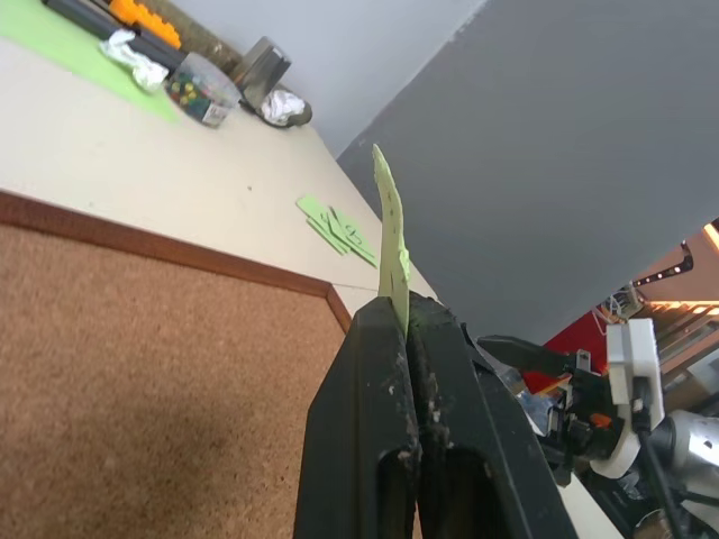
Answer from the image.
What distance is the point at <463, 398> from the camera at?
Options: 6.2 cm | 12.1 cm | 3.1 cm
6.2 cm
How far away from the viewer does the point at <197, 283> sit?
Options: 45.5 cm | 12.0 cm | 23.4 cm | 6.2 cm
23.4 cm
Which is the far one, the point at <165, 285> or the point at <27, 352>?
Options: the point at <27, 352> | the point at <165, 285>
the point at <165, 285>
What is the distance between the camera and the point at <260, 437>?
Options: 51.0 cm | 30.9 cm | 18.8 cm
18.8 cm
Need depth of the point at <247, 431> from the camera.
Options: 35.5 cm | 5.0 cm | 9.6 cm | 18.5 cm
18.5 cm
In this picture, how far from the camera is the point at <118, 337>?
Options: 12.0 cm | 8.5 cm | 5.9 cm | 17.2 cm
17.2 cm
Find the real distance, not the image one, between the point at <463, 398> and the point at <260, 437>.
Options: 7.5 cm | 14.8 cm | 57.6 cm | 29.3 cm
14.8 cm
